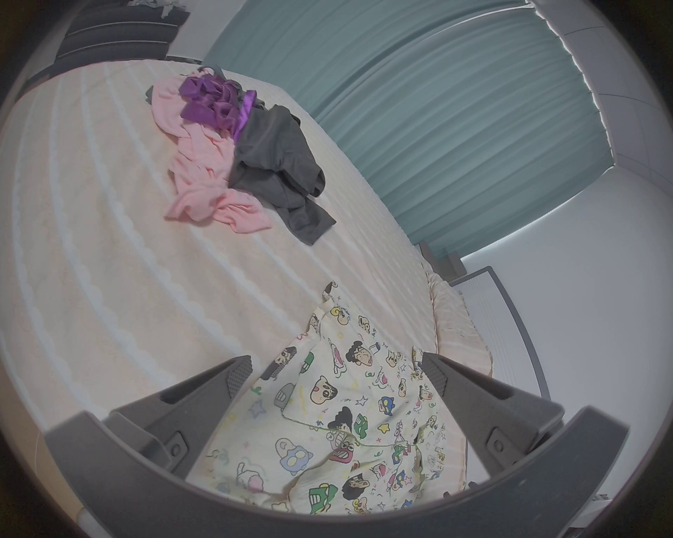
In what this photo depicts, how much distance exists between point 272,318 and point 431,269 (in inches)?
50.57

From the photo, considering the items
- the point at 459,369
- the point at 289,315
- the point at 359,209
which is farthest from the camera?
the point at 359,209

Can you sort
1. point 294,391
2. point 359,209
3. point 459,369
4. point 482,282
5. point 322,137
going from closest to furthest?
point 459,369 → point 294,391 → point 359,209 → point 322,137 → point 482,282

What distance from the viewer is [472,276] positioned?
1242mm

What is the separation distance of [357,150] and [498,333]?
160.4 cm

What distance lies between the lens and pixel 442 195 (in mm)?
1288

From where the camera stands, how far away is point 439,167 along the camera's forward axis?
3.839 feet

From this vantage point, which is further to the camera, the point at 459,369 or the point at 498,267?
the point at 498,267

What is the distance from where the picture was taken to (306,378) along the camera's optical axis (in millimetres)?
231

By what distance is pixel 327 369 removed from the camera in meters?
0.264

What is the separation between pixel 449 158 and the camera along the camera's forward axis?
3.630 ft

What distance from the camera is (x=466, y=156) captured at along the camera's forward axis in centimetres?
105.2

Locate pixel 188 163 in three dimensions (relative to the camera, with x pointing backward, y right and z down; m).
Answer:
(-0.195, -0.214, -0.154)

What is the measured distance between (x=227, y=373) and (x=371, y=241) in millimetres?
616

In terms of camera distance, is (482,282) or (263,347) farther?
(482,282)

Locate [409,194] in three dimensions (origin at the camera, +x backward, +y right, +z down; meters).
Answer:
(-1.366, 0.608, -0.607)

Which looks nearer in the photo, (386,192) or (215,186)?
(215,186)

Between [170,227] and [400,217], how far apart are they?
5.183 feet

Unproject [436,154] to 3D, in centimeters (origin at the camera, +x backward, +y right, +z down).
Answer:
(-112.2, 76.6, -86.3)

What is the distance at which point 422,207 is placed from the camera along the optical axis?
1.394m

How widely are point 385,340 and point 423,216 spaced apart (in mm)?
1363

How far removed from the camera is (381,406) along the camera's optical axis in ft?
0.990

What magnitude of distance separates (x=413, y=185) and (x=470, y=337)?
1163mm
